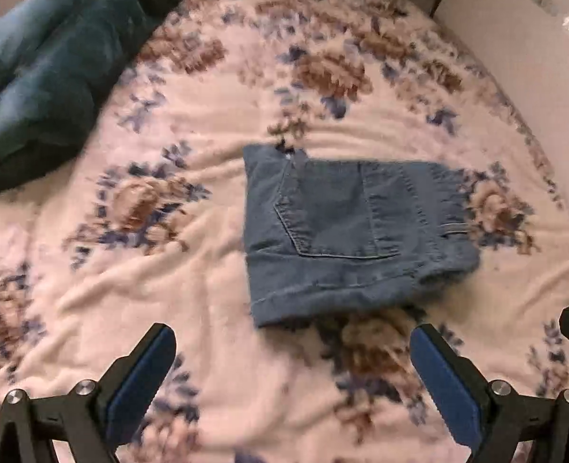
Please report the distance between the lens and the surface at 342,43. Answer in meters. 0.554 meters from the camera.
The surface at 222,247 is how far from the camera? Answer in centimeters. Close to 34.1 centimeters.
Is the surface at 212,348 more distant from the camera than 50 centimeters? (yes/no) No
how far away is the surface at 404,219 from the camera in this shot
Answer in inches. The camera is 12.9 inches from the surface at 404,219.
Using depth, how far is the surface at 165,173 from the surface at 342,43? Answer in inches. Straight line: 19.0 inches.
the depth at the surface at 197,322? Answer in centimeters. Looks like 31.3 centimeters.
